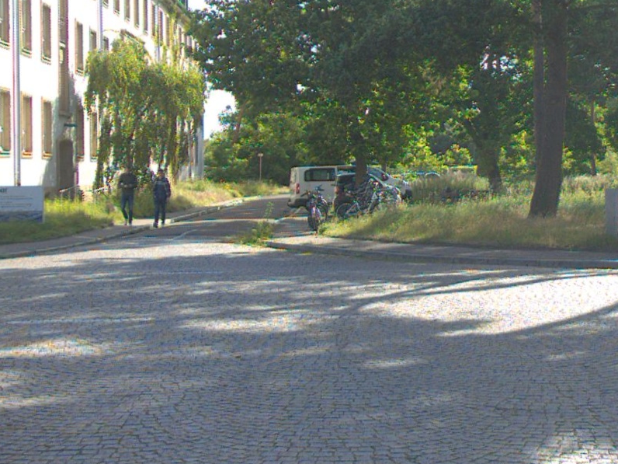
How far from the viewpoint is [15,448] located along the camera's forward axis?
7.34 meters

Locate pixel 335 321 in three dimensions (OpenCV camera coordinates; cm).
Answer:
(27, 88, 1314)

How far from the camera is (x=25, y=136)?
4626 cm

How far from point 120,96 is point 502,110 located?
78.4 ft

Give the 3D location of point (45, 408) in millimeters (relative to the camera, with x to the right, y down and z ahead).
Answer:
(-1715, 1099, 8581)

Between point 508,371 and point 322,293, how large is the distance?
6623 millimetres

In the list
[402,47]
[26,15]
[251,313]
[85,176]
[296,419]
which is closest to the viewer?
[296,419]

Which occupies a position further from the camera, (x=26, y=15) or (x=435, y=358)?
(x=26, y=15)

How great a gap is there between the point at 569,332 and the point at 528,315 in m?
1.41

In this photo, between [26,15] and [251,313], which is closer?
[251,313]

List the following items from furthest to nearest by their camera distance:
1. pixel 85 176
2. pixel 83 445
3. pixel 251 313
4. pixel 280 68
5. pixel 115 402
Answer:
1. pixel 85 176
2. pixel 280 68
3. pixel 251 313
4. pixel 115 402
5. pixel 83 445

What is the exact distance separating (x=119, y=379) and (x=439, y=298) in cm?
624

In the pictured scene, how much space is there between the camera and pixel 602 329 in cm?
1201

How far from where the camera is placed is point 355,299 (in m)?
15.1

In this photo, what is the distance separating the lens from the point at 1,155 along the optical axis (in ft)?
139

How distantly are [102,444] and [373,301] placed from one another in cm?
786

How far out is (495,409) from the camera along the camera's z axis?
804 centimetres

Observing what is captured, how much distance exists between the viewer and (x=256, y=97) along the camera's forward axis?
1657 inches

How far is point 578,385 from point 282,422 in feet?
7.76

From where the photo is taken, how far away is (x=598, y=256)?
2189cm

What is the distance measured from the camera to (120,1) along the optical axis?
6444 centimetres

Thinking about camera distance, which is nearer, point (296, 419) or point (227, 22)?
point (296, 419)

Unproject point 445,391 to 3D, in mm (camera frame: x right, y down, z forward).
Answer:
(951, 1060, 8791)
